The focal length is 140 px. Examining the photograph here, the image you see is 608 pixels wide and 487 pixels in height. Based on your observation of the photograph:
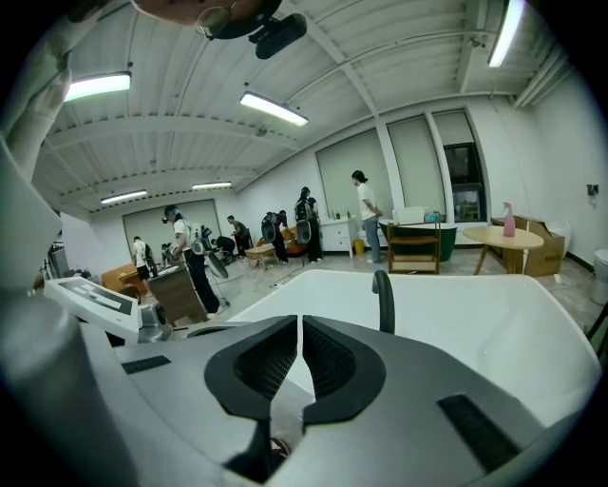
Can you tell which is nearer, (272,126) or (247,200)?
(272,126)

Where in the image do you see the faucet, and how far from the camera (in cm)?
(382,301), 19.5 cm

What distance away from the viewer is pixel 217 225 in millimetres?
4464

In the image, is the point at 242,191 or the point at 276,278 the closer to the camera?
the point at 276,278

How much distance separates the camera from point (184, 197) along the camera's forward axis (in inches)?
144.92

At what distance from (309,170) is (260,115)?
1709mm

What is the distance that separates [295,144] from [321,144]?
0.589 meters

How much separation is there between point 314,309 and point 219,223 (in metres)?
4.629

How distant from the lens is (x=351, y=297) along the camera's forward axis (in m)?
0.852

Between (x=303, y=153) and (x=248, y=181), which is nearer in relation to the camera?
(x=303, y=153)

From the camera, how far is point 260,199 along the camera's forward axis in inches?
177.34

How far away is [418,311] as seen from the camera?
587mm

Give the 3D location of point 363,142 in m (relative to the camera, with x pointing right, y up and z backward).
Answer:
(1.210, 2.059, -2.437)

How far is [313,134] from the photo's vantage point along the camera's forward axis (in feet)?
8.884

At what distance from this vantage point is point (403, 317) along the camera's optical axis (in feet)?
2.068

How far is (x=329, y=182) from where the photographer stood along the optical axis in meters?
3.123

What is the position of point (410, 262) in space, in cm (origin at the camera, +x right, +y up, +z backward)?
(138.5, -23.6, -160.1)

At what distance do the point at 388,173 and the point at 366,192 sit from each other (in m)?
0.932
